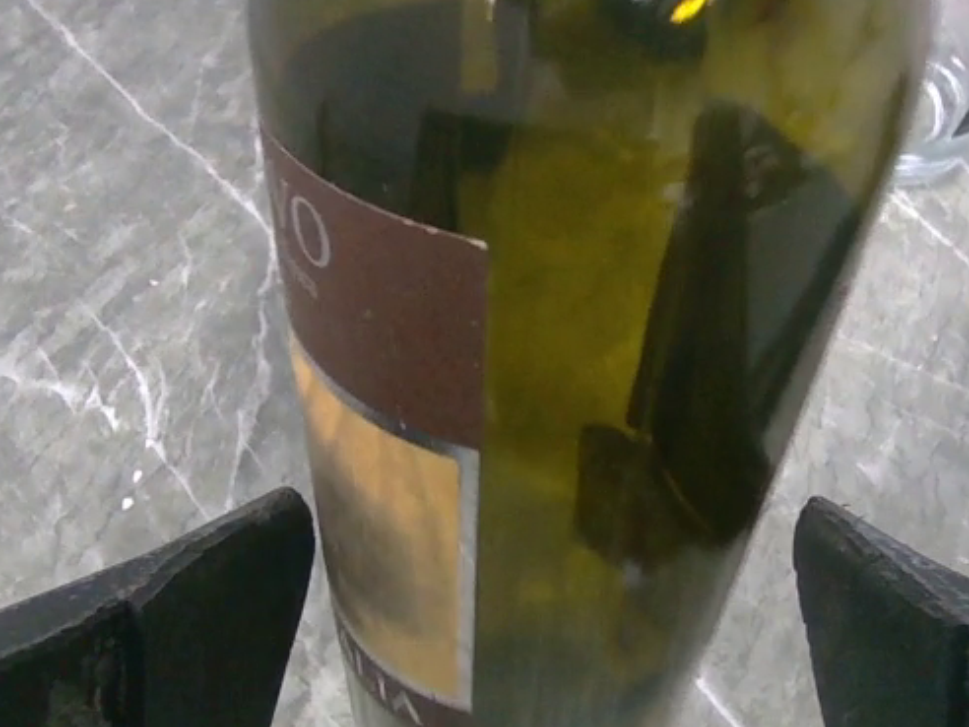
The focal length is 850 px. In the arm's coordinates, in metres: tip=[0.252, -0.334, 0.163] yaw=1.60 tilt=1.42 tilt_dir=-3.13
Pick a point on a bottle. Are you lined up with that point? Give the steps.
Bottle: pixel (583, 117)
Going straight down, the gripper lands at: (550, 512)
Offset right in the picture ≈ -0.001 m
Offset up in the picture ≈ -0.002 m
Picture right, in the arm's axes = (cos(yaw), sin(yaw)) = (cos(1.60), sin(1.60)) = (-0.029, 1.000)
Picture up, in the arm's axes = (-sin(yaw), cos(yaw)) = (-1.000, -0.029)
Move = offset right × picture right + offset up × picture up = -0.001 × (-0.029, 1.000) + (-0.002) × (-1.000, -0.029) = (0.002, -0.001) m
Goal = tip + move = (0.252, -0.334) + (0.002, -0.001) = (0.254, -0.335) m
Distance to move = √(0.002² + (-0.001)²) = 0.002 m
Lined up (within 0.02 m)? 0.002 < 0.02, so yes
